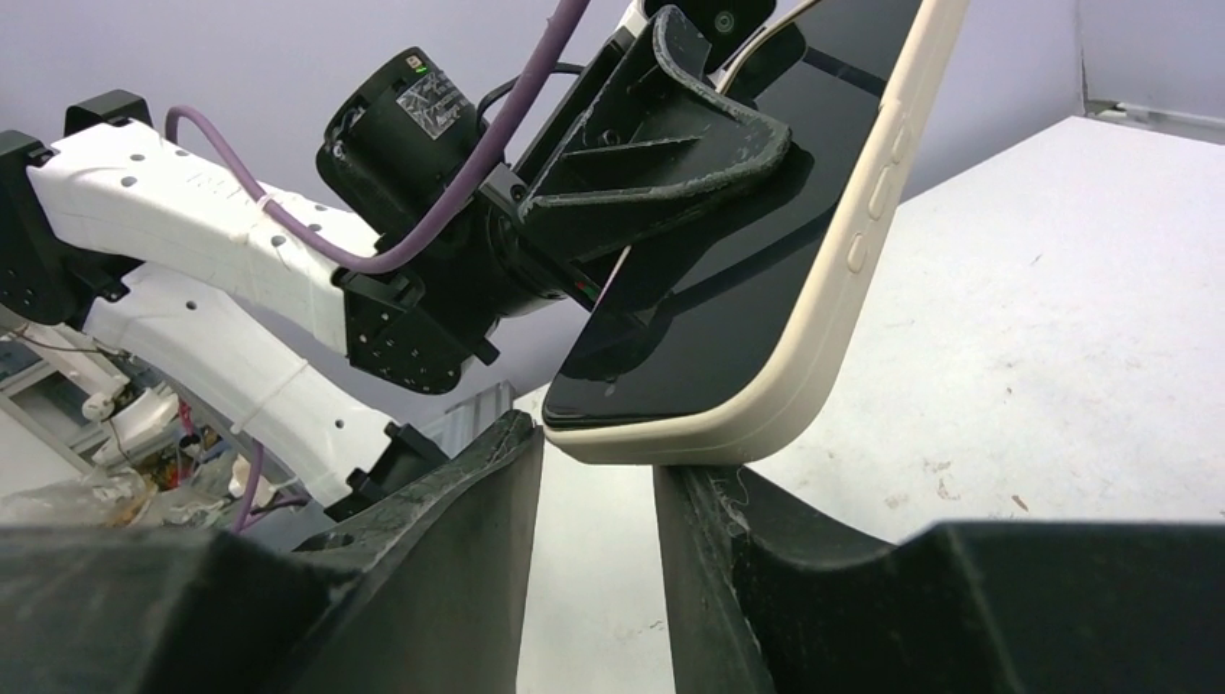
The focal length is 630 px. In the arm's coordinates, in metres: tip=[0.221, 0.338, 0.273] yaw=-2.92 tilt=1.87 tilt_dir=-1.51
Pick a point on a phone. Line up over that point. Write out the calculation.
Phone: at (699, 369)
Going straight down, the gripper lands at: (595, 422)
Offset right in the image ≈ 0.032 m
Offset up in the image ≈ -0.032 m (measured parallel to the ground, though from here the point appears above the landing spot)
Image right, in the arm's axes = (cos(yaw), sin(yaw)) = (cos(-2.92), sin(-2.92)) = (-0.976, -0.220)
Image up, in the arm's axes = (-sin(yaw), cos(yaw)) = (0.220, -0.976)
Move = offset right × image right + offset up × image up = 0.032 × (-0.976, -0.220) + (-0.032) × (0.220, -0.976) = (-0.038, 0.024) m
Target = tip + move = (0.221, 0.338) + (-0.038, 0.024) = (0.183, 0.362) m
Distance to move = √((-0.038)² + 0.024²) = 0.045 m
Lined up to begin with (within 0.02 m)? 0.045 ≥ 0.02, so no
